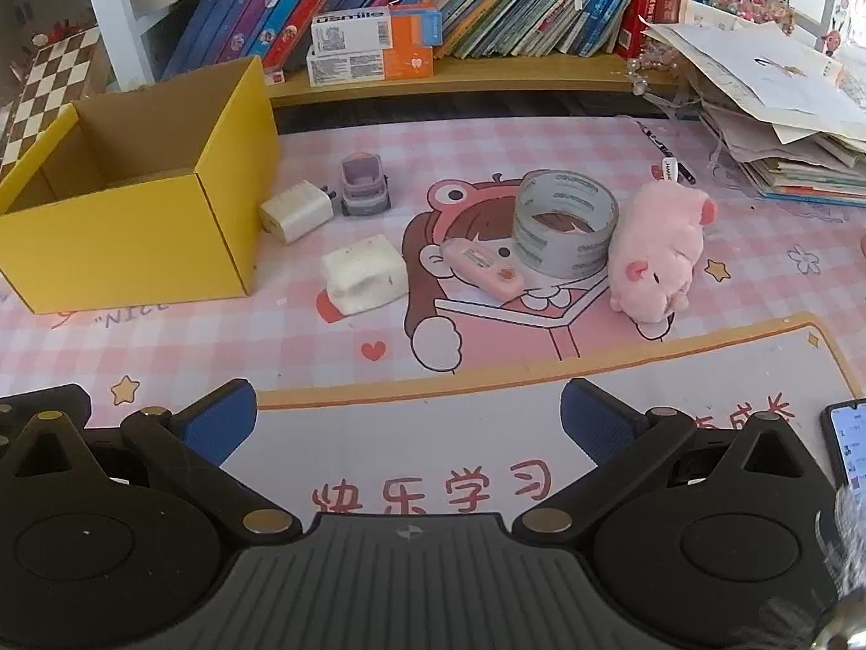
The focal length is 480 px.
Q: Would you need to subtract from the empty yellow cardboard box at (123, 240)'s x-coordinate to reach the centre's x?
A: no
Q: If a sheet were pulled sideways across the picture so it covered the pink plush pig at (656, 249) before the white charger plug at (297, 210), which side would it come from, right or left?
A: right
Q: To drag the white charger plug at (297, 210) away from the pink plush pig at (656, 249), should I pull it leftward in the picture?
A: yes
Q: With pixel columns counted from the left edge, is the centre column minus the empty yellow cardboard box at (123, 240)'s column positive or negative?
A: positive
